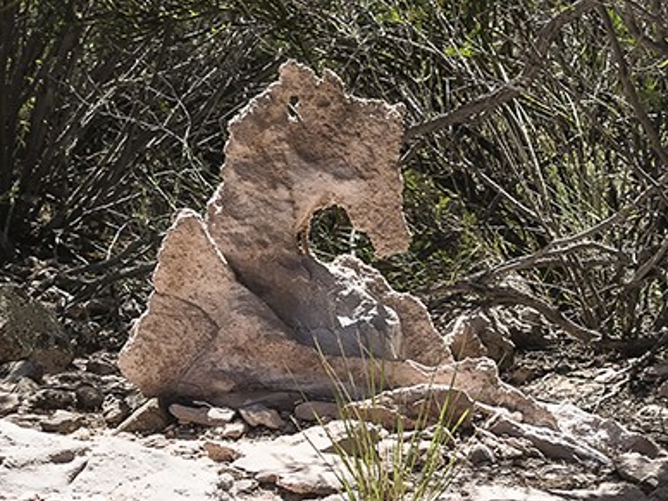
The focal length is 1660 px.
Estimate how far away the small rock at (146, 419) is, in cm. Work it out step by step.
Edges: (118, 425), (168, 424)
Real size ~ 13.6 cm
Apparent size = sqrt((168 - 118)**2 + (425 - 424)**2) = 50 px
Distance from the camera = focal length * real size / apparent size = 1660 * 13.6 / 50 = 451.5 cm
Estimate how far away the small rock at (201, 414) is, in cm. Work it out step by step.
Edges: (168, 410), (233, 420)
Real size ~ 17.9 cm
Apparent size = sqrt((233 - 168)**2 + (420 - 410)**2) = 66 px
Distance from the camera = focal length * real size / apparent size = 1660 * 17.9 / 66 = 450.2 cm
